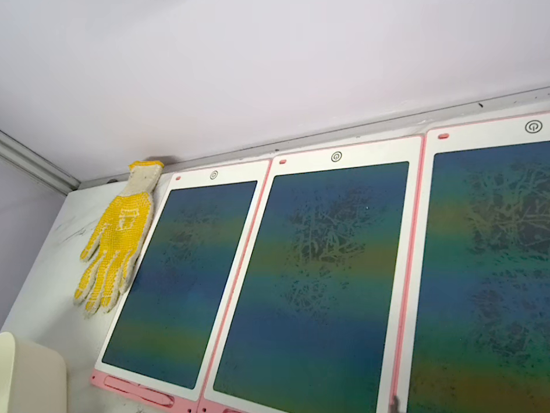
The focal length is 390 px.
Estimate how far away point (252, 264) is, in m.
0.441
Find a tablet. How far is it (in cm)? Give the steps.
Position in the image: (155, 355)
Endpoints: (142, 401), (209, 169)
Apparent size = sqrt((209 - 142)**2 + (401 - 169)**2) = 241 px
Physical size ~ 28.8 cm
Distance from the camera = focal length * physical size / apparent size = 390 * 28.8 / 241 = 46.6 cm
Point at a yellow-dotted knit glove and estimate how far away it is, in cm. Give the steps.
Position in the image: (124, 224)
Endpoints: (91, 314), (139, 161)
Apparent size = sqrt((139 - 91)**2 + (314 - 161)**2) = 160 px
Physical size ~ 23.6 cm
Distance from the camera = focal length * physical size / apparent size = 390 * 23.6 / 160 = 57.5 cm
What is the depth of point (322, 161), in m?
0.463
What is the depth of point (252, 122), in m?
0.524
